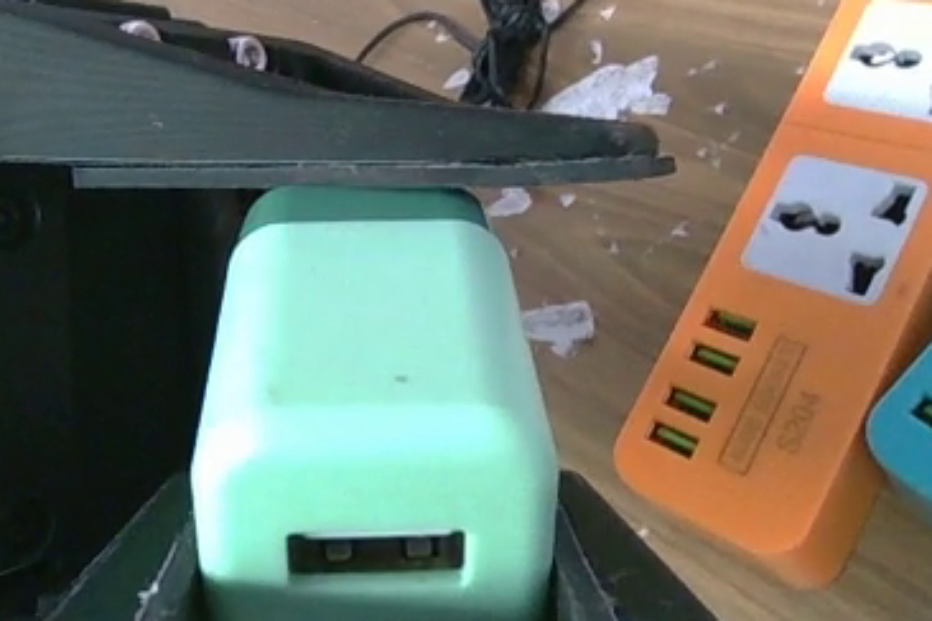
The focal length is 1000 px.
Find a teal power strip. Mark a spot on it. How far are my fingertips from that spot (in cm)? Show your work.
Where the fingertips would meet: at (378, 529), depth: about 9.6 cm
Teal power strip: at (373, 477), depth: about 6.7 cm
Ahead = object depth - fingertip depth = 6.7 - 9.6 = -2.9 cm
Right of the fingertips: about -0.1 cm
Down from the fingertips: about -1.3 cm
Total distance = sqrt(ahead^2 + right^2 + down^2) = sqrt((-2.9)^2 + (-0.1)^2 + (-1.3)^2) = 3.2 cm
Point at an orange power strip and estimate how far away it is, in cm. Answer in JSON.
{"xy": [864, 227], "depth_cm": 23.4}
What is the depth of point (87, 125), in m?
0.110
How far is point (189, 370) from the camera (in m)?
0.155
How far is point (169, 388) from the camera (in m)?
0.151
